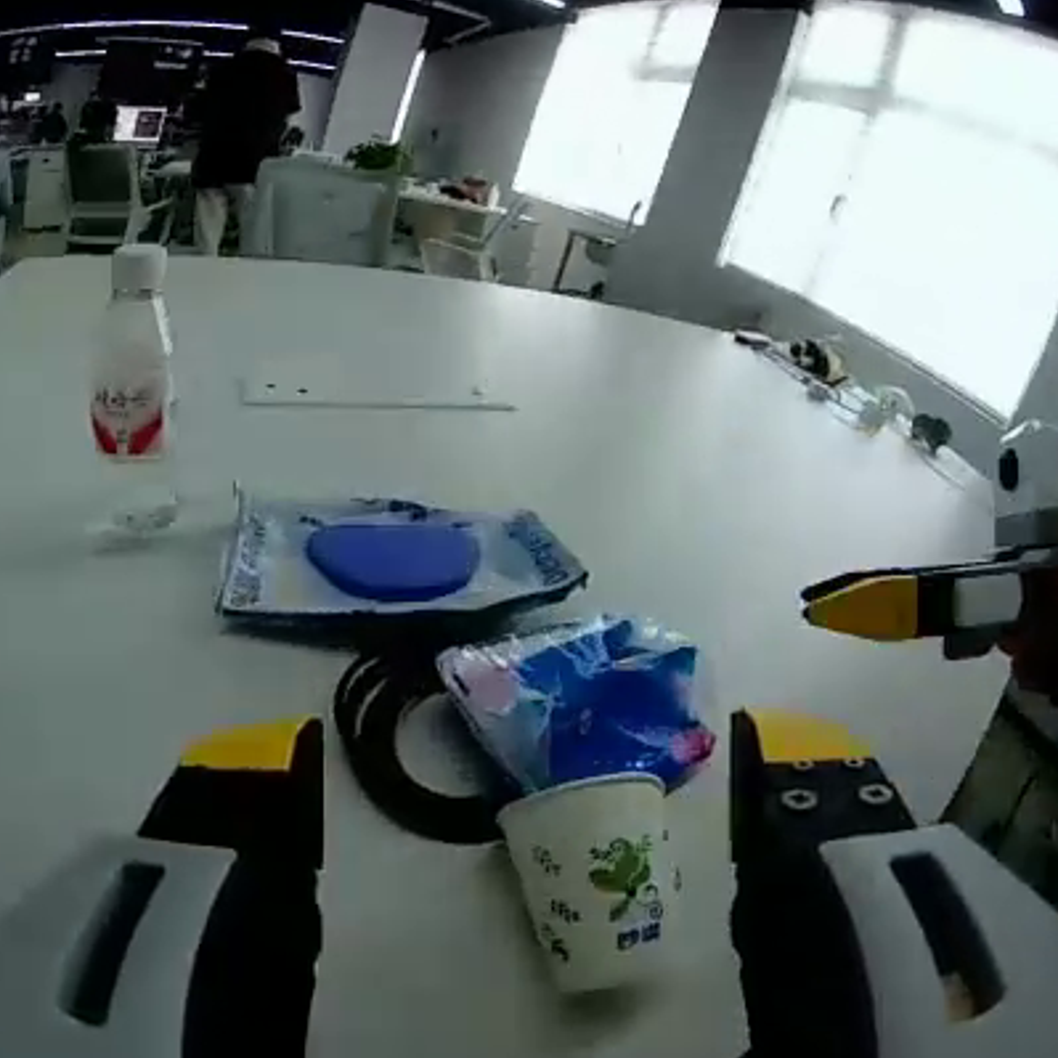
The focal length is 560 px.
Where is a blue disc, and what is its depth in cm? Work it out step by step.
Pixel: (396, 558)
Opposite edges: (311, 564), (481, 558)
Span in pixels = √((481 - 311)² + (564 - 558)²) = 170 px
Actual span ≈ 10.6 cm
Distance from the camera = focal length × actual span / span in pixels = 560 × 10.6 / 170 = 34.9 cm
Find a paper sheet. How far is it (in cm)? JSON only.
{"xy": [375, 401], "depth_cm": 54.2}
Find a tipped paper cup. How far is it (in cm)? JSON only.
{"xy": [592, 884], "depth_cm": 15.5}
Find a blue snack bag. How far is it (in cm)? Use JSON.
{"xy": [582, 696], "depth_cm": 24.7}
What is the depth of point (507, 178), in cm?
443.3
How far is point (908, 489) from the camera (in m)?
0.864
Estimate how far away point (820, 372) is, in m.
1.581
